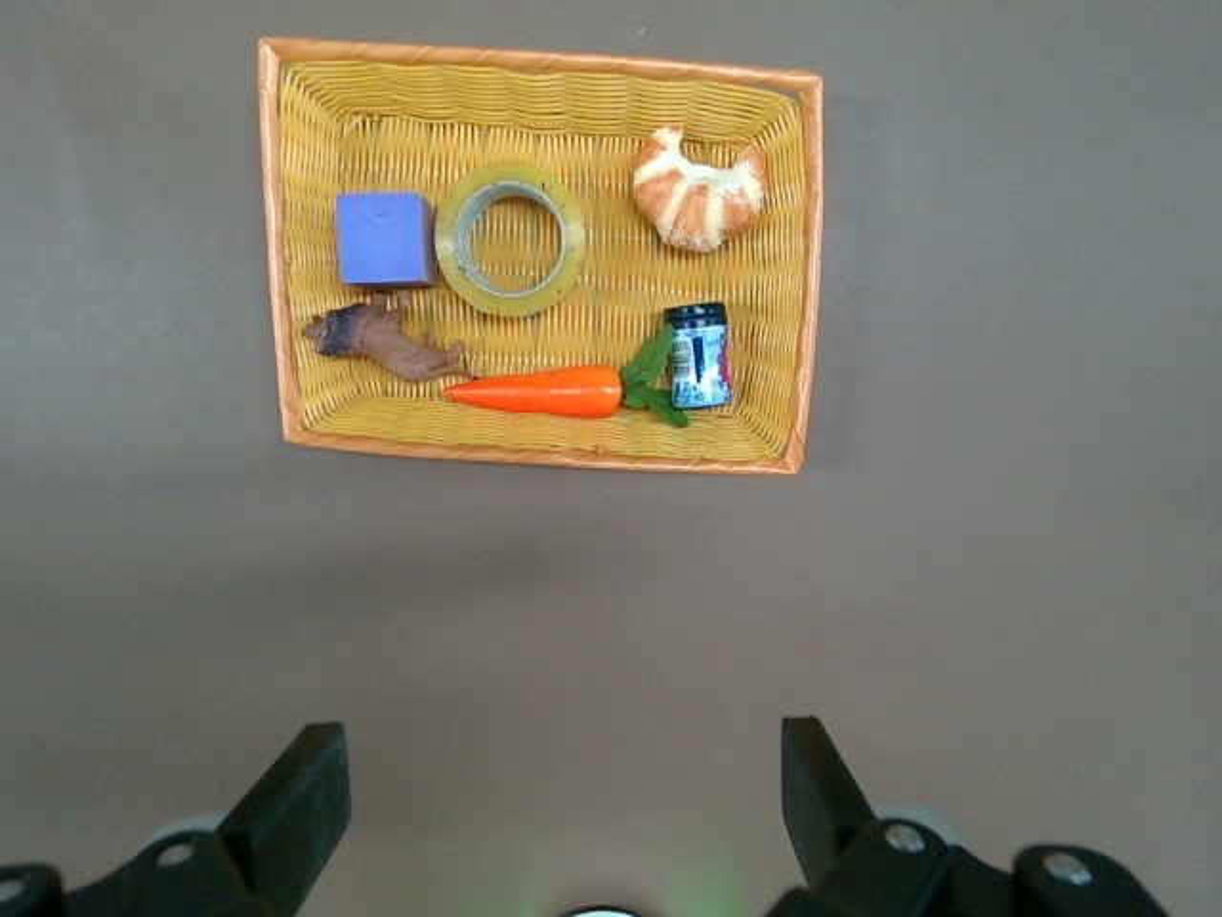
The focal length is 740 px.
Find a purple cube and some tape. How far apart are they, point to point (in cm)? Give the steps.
Purple cube: at (384, 228), depth ≈ 52.8 cm
Tape: at (493, 182), depth ≈ 53.4 cm
Gap in the image plane ≈ 8.5 cm
Depth gap = 53.4 - 52.8 = 0.6 cm
Straight-line distance = √(gap in the image plane² + depth gap²) = √(8.5² + 0.6²) = 8.5 cm
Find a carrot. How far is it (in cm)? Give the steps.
Position in the image: (579, 390)
Edges: (445, 391), (621, 391)
Span in the image = 621 - 445 = 176 px
Real span ≈ 14.1 cm
Distance from the camera = focal length · real span / span in the image = 740 · 14.1 / 176 = 59.3 cm
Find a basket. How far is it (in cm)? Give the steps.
Position in the image: (354, 115)
Edges: (268, 243), (817, 273)
Span in the image = √((817 - 268)² + (273 - 243)²) = 550 px
Real span ≈ 39.4 cm
Distance from the camera = focal length · real span / span in the image = 740 · 39.4 / 550 = 53.0 cm
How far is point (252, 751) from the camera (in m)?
0.654
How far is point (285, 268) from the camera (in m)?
0.530
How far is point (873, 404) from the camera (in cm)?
61.2
